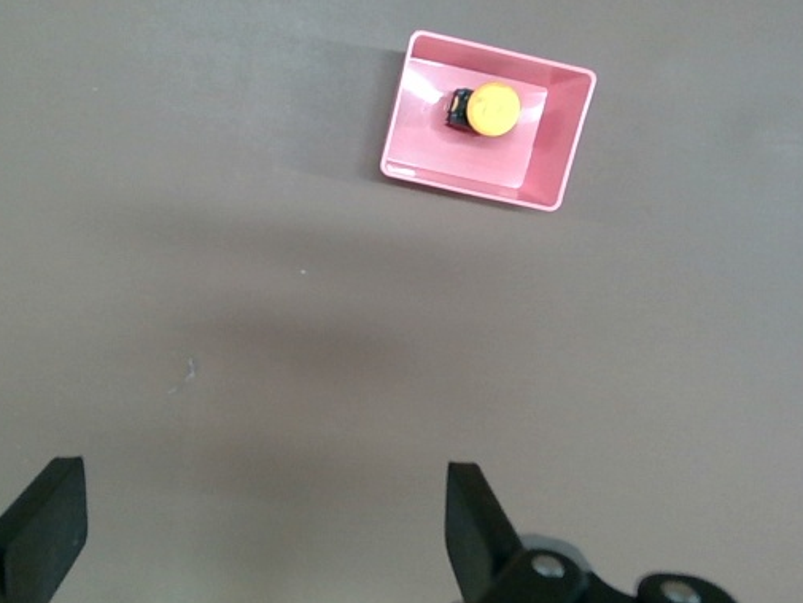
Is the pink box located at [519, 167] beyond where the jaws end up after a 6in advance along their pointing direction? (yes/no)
yes
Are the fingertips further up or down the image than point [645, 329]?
down
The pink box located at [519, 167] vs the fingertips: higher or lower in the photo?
higher
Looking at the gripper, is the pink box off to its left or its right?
right
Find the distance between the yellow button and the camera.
17.5in
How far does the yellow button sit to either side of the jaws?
right by 5.7in
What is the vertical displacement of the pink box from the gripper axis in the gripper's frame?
up by 3.6in
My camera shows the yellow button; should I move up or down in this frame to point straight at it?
up
